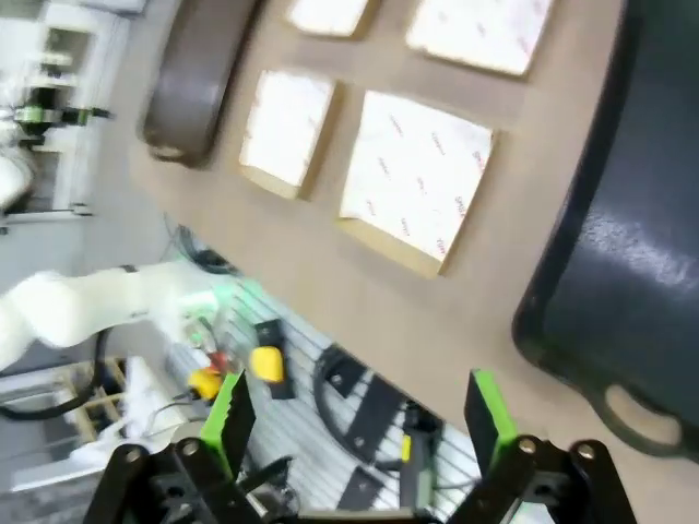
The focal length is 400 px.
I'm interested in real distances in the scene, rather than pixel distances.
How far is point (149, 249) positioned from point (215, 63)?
2277 mm

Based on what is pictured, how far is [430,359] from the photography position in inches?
14.92

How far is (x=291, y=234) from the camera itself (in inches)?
18.85

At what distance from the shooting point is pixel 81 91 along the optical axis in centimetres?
283.2

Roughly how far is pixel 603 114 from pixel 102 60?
4082 mm

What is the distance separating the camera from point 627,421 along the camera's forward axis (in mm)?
258

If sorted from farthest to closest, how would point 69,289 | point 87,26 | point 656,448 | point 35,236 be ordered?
point 35,236 → point 87,26 → point 69,289 → point 656,448

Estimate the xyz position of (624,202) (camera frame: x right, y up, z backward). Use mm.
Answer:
(215, 54, -257)

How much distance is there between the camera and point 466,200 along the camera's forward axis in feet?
1.133

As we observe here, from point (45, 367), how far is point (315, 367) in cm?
375.4

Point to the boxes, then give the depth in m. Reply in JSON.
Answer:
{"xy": [415, 181], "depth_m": 0.375}

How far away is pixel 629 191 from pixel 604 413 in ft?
0.575

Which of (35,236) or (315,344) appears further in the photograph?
(35,236)

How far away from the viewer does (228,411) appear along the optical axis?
0.390 feet

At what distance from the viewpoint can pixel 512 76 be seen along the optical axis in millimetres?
306

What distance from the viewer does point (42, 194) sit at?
2.933 meters

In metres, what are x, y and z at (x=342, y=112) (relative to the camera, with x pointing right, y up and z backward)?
(-0.009, 0.177, -0.421)

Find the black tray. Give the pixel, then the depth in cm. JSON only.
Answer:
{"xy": [623, 218], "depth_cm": 25.9}
